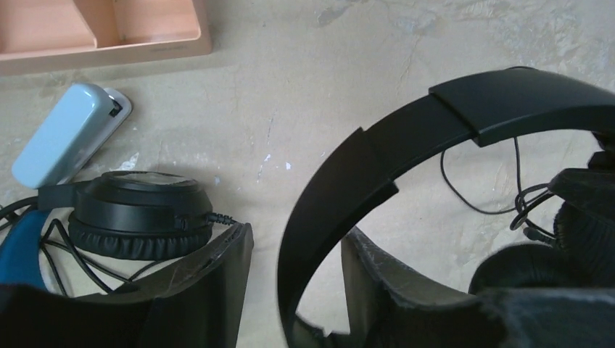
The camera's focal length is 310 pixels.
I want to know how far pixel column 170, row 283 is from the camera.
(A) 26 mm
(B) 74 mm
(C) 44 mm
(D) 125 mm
B
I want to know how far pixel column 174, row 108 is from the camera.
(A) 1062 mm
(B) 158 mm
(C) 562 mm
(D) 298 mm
D
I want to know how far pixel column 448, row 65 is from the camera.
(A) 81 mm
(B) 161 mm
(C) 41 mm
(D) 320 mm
D
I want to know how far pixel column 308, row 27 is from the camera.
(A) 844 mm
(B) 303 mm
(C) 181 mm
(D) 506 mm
B
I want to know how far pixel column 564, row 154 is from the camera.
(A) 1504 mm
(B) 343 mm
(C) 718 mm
B
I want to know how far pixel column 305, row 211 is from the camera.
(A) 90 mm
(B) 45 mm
A
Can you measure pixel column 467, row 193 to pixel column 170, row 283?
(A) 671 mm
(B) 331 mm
B
